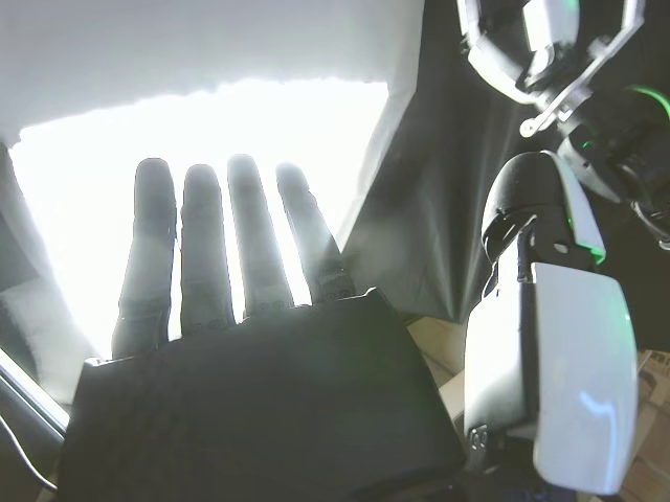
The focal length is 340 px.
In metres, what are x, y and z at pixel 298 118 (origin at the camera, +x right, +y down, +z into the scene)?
(-0.052, -0.204, 0.448)

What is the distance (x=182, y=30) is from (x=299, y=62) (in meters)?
0.133

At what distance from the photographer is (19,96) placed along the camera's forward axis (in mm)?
267

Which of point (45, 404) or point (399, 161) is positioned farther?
point (399, 161)

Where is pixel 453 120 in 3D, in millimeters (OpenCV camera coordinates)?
(237, -303, 670)

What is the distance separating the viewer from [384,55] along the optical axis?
17.60 inches

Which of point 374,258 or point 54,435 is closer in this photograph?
point 54,435

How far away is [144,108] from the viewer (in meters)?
0.330

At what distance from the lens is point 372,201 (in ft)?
2.754

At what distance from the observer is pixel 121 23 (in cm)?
27.5

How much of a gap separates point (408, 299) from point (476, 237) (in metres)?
0.301

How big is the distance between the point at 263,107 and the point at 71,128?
0.660ft

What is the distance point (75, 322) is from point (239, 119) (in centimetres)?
40.1

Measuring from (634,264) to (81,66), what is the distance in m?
1.154

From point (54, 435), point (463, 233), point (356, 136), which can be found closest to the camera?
point (54, 435)

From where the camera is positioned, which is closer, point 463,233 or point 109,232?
point 109,232

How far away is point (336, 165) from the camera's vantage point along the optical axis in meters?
0.583

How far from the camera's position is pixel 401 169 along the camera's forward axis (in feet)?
2.489

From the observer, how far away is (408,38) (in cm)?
44.8

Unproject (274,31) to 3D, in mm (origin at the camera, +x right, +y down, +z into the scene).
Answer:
(-66, -252, 344)

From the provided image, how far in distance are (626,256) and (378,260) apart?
0.645 m

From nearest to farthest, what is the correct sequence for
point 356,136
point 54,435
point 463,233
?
point 54,435 < point 356,136 < point 463,233

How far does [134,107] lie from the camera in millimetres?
324
